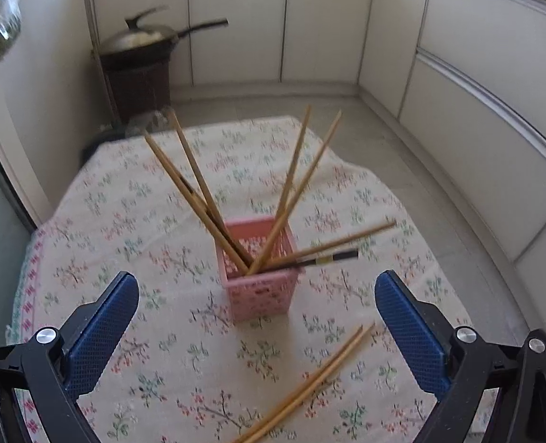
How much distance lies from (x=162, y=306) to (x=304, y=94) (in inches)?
50.77

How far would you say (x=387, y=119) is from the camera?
47.23 inches

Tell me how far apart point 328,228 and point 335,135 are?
31.30 inches

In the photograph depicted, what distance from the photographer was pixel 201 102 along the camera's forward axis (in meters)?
1.237

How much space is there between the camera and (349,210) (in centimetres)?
46.9

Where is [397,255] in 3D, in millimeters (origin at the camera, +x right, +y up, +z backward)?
(186, -54, -410)

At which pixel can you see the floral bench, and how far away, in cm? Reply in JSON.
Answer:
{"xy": [173, 386], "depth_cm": 27.0}

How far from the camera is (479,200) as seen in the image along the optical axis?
2.414 ft

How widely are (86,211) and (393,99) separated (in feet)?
3.839

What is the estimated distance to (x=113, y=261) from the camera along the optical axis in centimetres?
36.9

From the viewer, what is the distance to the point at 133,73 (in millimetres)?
814

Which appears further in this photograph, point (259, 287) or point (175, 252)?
point (175, 252)

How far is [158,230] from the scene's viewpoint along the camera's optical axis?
41.1cm

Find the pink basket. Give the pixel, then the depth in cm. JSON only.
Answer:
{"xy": [258, 277], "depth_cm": 26.1}

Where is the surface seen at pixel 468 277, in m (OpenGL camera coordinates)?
(0.565, -0.174, -0.698)

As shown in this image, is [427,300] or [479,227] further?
[479,227]

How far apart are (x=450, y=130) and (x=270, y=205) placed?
73.9 cm

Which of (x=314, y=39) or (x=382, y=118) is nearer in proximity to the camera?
(x=314, y=39)

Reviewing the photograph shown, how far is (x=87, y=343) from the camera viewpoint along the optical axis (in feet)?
0.227
